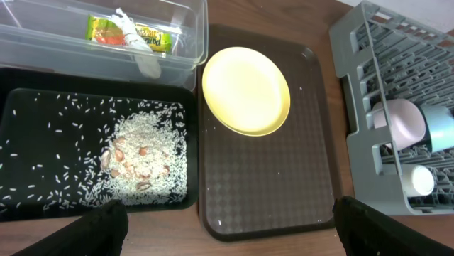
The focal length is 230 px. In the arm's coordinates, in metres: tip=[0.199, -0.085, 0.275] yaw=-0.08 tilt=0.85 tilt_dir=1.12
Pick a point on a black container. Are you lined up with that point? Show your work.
Black container: pixel (18, 79)
Where the gripper would land if lowered vertically: (154, 205)
Gap right in the image ~ -0.195 m
Gap up in the image ~ 0.159 m
Image right, in the arm's axes = (cos(yaw), sin(yaw)) = (cos(-0.08), sin(-0.08)) = (0.997, -0.080)
Image up, in the arm's axes = (-sin(yaw), cos(yaw)) = (0.080, 0.997)
Move = gap right * image right + gap up * image up = -0.195 * (0.997, -0.080) + 0.159 * (0.080, 0.997) = (-0.182, 0.174) m
Target = tip + move = (0.199, -0.085) + (-0.182, 0.174) = (0.017, 0.089) m
Distance to move = sqrt((-0.182)**2 + 0.174**2) = 0.252 m
Lined up (within 0.02 m)? 0.252 >= 0.02, so no
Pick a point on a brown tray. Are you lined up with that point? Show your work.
Brown tray: pixel (270, 185)
Where the gripper would land if lowered vertically: (154, 205)
Gap right in the image ~ 0.201 m
Gap up in the image ~ 0.037 m
Image right, in the arm's axes = (cos(yaw), sin(yaw)) = (cos(-0.08), sin(-0.08)) = (0.997, -0.080)
Image up, in the arm's axes = (-sin(yaw), cos(yaw)) = (0.080, 0.997)
Move = gap right * image right + gap up * image up = 0.201 * (0.997, -0.080) + 0.037 * (0.080, 0.997) = (0.203, 0.021) m
Target = tip + move = (0.199, -0.085) + (0.203, 0.021) = (0.402, -0.064) m
Distance to move = sqrt(0.203**2 + 0.021**2) = 0.204 m
Lined up (within 0.02 m)? 0.204 >= 0.02, so no
